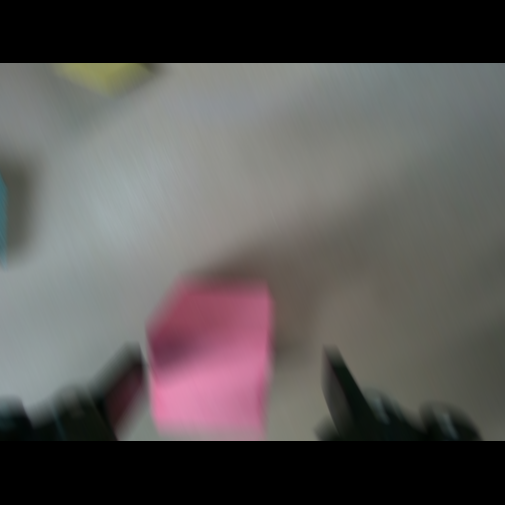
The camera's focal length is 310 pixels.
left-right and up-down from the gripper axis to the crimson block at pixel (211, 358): 1.1 cm to the left; 1.3 cm up
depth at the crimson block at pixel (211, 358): 14.9 cm
